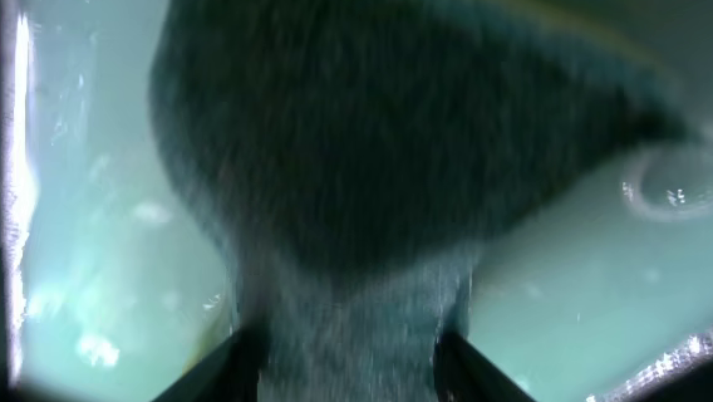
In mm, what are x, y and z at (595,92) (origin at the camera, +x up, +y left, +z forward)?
(19, -42, 72)

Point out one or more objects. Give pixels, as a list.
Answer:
- dark sponge (355,196)

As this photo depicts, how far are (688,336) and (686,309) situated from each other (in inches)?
0.43

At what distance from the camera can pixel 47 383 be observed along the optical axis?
0.454 feet

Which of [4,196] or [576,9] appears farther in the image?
[4,196]

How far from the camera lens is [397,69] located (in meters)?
0.07

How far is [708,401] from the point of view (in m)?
0.11

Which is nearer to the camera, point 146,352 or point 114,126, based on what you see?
point 114,126

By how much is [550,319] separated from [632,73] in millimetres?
63

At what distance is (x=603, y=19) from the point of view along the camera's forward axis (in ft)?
0.22

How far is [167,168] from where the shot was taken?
0.277 ft

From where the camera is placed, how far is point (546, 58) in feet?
0.23

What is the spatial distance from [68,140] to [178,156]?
0.03 m

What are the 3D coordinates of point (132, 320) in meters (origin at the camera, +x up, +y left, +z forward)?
(-0.035, 0.066, 0.116)

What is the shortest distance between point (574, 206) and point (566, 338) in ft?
0.15

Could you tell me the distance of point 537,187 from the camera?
3.19 inches

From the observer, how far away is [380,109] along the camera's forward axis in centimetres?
7.2

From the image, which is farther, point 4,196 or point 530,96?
point 4,196
